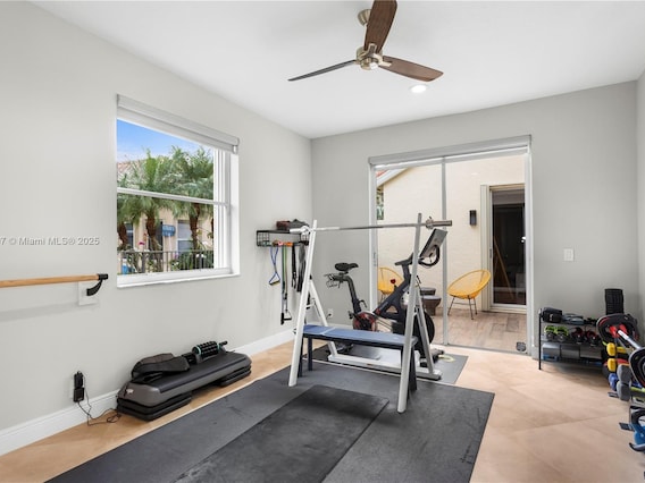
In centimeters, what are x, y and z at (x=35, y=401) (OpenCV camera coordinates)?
(-179, 100, 224)

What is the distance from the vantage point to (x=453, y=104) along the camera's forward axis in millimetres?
3974

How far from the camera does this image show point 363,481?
1.85 meters

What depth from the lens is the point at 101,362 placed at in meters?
2.59

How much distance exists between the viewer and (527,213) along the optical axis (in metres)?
3.98

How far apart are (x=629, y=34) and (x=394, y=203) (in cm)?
270

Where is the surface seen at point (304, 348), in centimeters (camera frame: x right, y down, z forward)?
(-21, 127, 431)

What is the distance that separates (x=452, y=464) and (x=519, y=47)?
116 inches

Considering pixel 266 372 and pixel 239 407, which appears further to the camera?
pixel 266 372

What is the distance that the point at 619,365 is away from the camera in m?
2.60

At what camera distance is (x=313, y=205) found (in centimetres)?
523

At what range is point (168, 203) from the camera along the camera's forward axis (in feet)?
10.8

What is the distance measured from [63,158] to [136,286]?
105 cm

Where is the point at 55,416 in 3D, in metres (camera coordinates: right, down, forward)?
(-1.73, 1.13, 2.32)

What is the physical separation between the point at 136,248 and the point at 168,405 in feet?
4.18

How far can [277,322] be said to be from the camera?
444 centimetres

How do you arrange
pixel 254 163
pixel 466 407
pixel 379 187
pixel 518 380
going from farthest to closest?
pixel 379 187
pixel 254 163
pixel 518 380
pixel 466 407

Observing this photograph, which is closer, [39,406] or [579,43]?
[39,406]

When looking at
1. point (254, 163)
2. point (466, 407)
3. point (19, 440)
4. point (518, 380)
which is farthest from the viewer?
point (254, 163)

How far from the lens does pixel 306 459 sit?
79.5 inches

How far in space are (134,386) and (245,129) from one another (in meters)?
2.74

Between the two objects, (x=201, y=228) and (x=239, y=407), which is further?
(x=201, y=228)

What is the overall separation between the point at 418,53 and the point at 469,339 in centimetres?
320
